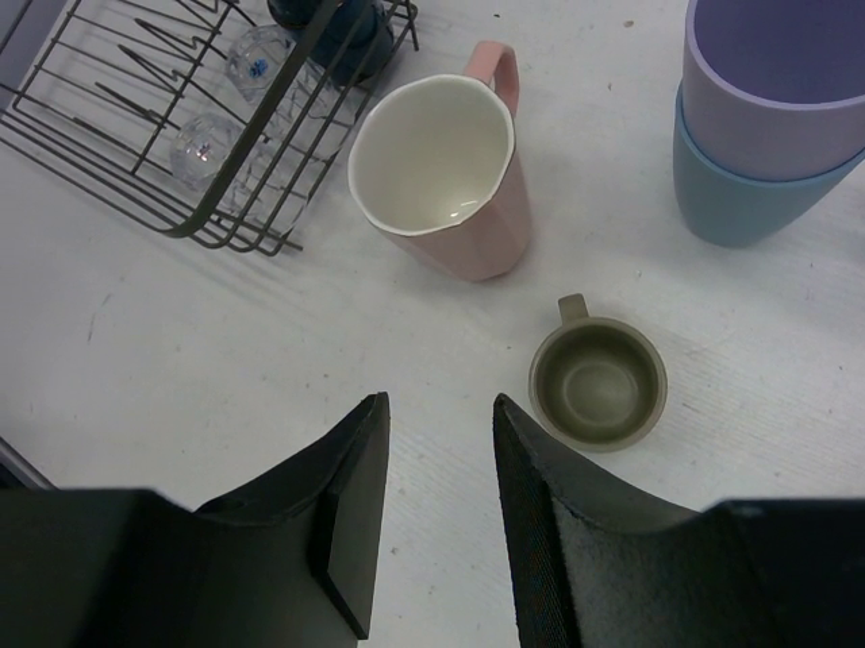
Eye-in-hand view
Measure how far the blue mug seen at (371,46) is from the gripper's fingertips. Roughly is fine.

about 29 cm

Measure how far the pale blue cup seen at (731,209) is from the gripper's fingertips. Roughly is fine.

about 18 cm

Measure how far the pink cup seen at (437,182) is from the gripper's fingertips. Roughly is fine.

about 19 cm

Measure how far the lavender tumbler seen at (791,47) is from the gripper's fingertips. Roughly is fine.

about 21 cm

